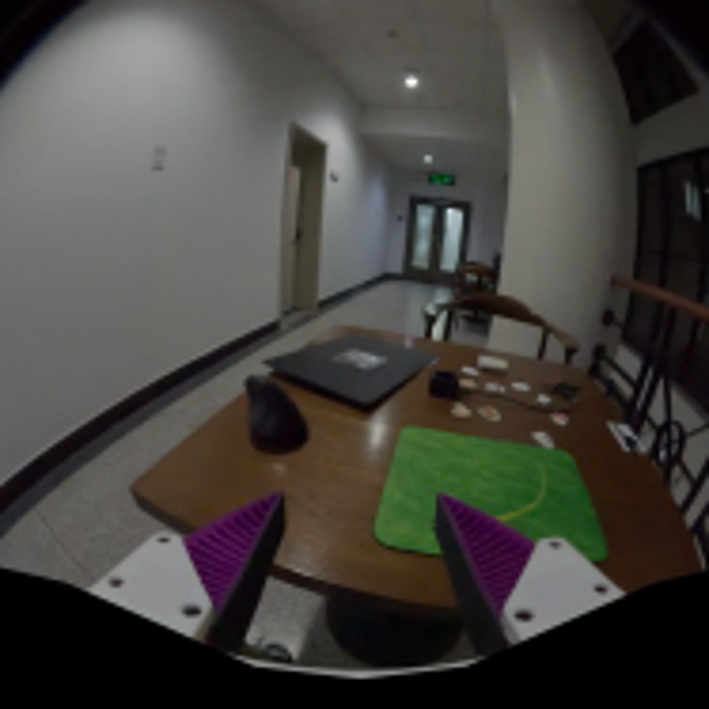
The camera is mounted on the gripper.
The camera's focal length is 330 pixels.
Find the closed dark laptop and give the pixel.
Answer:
(346, 369)
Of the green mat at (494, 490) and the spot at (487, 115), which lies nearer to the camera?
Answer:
green mat at (494, 490)
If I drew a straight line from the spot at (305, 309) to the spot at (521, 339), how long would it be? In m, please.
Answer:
2.634
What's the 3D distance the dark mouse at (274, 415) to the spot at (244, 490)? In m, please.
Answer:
0.101
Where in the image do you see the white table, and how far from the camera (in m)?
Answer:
no white table in view
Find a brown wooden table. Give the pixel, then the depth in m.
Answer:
(316, 479), 0.338 m
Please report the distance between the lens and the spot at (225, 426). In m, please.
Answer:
0.416
